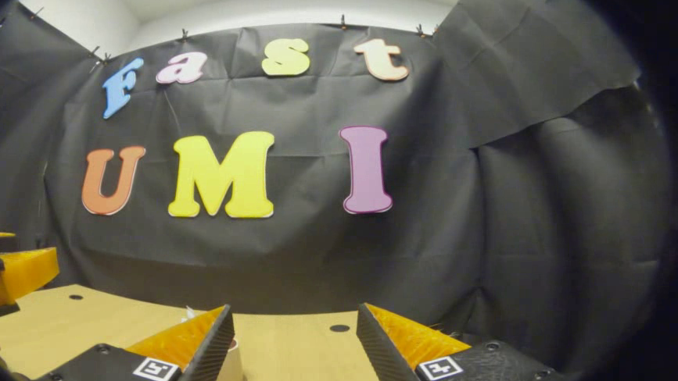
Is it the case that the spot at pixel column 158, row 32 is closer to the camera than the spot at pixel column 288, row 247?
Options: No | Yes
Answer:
No
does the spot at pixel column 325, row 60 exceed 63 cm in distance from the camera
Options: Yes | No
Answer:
Yes
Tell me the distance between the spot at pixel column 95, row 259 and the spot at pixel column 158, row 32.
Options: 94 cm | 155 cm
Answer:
155 cm
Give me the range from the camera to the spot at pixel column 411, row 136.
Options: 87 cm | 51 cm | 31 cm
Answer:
87 cm
